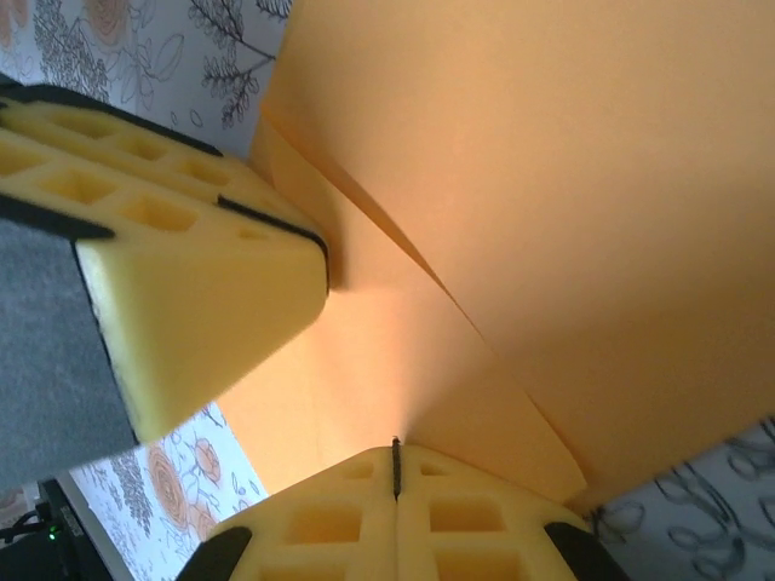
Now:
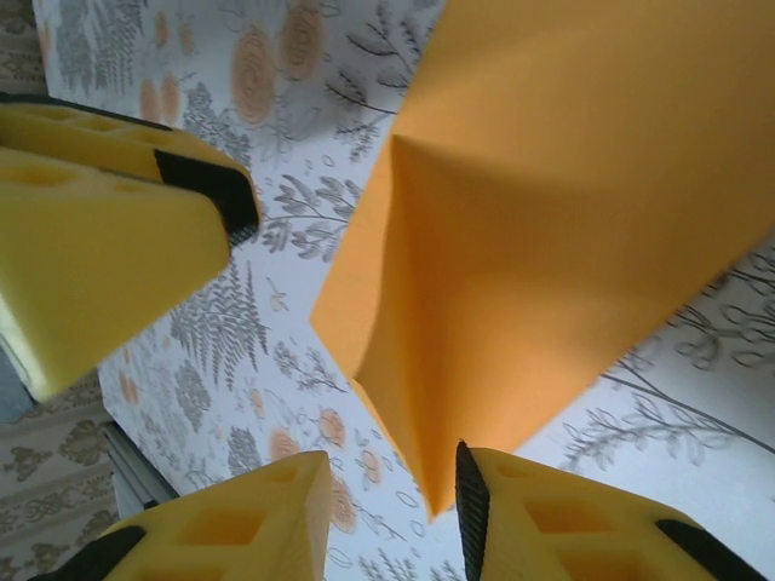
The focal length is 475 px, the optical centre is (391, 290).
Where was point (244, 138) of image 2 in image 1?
[100, 65]
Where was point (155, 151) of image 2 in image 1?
moved
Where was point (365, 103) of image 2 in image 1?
[239, 37]
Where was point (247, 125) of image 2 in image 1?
[102, 46]
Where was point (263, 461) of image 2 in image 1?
[141, 469]
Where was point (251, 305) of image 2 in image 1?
hidden
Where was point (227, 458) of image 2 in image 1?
hidden
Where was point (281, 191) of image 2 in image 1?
hidden
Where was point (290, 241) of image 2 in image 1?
hidden
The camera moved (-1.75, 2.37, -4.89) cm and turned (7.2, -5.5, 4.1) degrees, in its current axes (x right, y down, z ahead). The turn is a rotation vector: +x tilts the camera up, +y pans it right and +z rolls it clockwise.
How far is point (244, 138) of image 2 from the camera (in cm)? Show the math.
Match in image 1: (100, 65)
Lens distortion: small
With the camera's turn undone = (100, 65) rotated by (-7.2, 5.5, -4.1) degrees = (159, 161)
Parallax in x = 159 - 244 = -85 px
Pixels from centre = 159 - 391 = -232 px
Depth = (focal length * move right - pixels from centre * move ahead) / parallax = (475 * (-1.75) - (-232) * (-4.89)) / (-85) = (-831.25 - 1134.48) / (-85) = -1965.73 / (-85) = 23.1 cm
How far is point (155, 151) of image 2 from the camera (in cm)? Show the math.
Match in image 1: it moved, so can't triangulate
Depth by eye ≈ 10.5 cm
